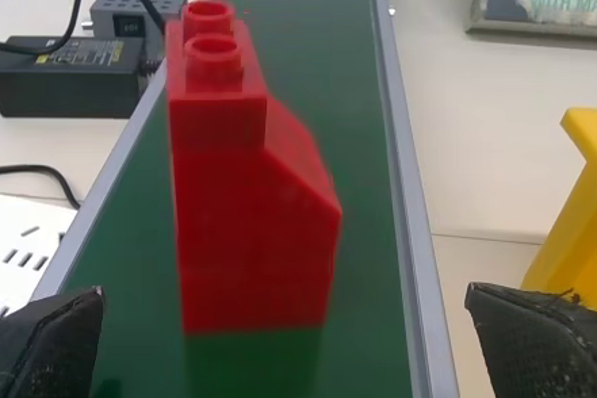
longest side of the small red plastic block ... 6.4 cm
